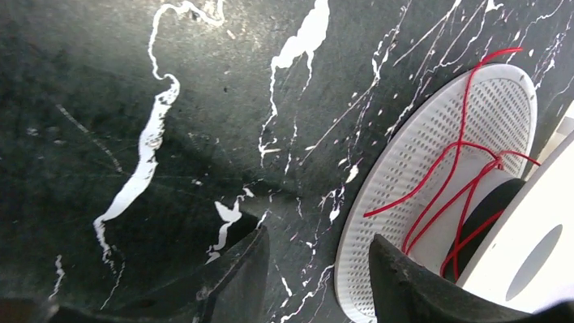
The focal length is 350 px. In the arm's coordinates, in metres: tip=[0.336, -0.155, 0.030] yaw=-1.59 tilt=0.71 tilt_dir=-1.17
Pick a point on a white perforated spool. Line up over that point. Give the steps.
White perforated spool: pixel (501, 106)
Spot straight below the gripper: (297, 219)
Error right in the picture ≈ 0.155 m
Error up in the picture ≈ 0.020 m
Picture right, in the arm's axes = (cos(yaw), sin(yaw)) = (cos(-1.59), sin(-1.59)) = (-0.019, -1.000)
Picture up, in the arm's axes = (-sin(yaw), cos(yaw)) = (1.000, -0.019)
Move = error right × picture right + error up × picture up = 0.155 × (-0.019, -1.000) + 0.020 × (1.000, -0.019) = (0.017, -0.155) m
New position = tip + move = (0.336, -0.155) + (0.017, -0.155) = (0.353, -0.310) m
Distance to move = √(0.017² + (-0.155)²) = 0.156 m
Already lined up (within 0.02 m)? 0.156 ≥ 0.02, so no
